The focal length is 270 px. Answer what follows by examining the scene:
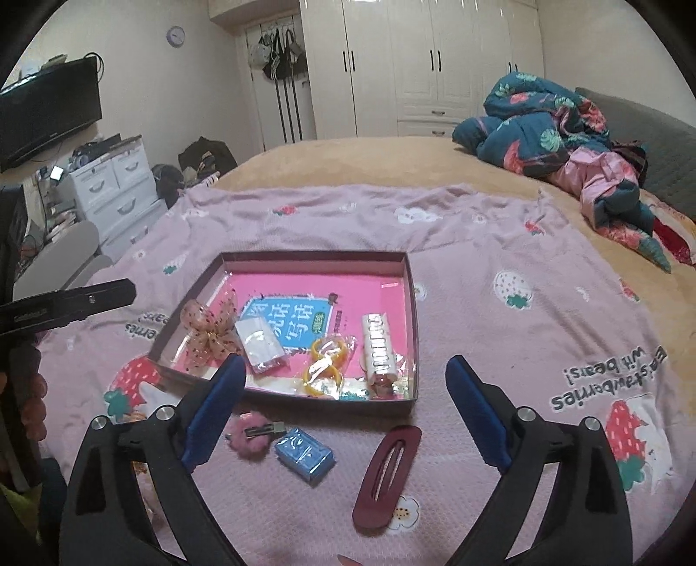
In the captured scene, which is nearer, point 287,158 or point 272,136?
point 287,158

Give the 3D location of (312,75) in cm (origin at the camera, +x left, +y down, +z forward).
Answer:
(31.7, -198.6, 193.1)

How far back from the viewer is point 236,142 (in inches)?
101.19

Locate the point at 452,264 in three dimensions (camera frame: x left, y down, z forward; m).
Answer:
(-0.161, -0.032, 0.380)

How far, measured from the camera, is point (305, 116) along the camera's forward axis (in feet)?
8.825

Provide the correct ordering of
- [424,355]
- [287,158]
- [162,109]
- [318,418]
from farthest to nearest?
1. [162,109]
2. [287,158]
3. [424,355]
4. [318,418]

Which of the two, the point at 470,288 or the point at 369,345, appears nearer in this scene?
the point at 369,345

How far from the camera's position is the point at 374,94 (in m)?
2.003

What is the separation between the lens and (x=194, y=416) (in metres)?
0.070

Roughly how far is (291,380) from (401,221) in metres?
0.359

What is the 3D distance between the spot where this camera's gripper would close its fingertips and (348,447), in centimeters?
13.1

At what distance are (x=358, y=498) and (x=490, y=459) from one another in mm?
147

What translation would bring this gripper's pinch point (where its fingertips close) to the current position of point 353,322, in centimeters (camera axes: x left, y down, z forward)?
(-0.9, 0.7, 19.4)

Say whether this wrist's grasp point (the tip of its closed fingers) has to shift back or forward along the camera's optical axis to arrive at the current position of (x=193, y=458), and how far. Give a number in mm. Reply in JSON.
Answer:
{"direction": "back", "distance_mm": 70}

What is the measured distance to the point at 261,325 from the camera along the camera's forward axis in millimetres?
303

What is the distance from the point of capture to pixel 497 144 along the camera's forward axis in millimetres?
859

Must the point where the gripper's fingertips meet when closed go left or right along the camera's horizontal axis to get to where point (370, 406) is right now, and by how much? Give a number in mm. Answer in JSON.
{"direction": "right", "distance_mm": 20}

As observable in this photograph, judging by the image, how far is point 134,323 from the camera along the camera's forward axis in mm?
337

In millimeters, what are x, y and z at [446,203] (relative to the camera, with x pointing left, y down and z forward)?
(-221, -182, 539)

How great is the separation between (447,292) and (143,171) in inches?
66.11

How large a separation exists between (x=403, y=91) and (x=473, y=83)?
0.691 m

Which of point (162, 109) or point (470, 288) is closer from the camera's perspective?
point (470, 288)

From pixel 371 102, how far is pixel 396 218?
2.225 meters

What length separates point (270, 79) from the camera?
2385 millimetres

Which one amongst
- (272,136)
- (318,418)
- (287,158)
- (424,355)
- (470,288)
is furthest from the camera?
(272,136)

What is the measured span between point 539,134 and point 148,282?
1.280 m

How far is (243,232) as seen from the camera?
0.513 metres
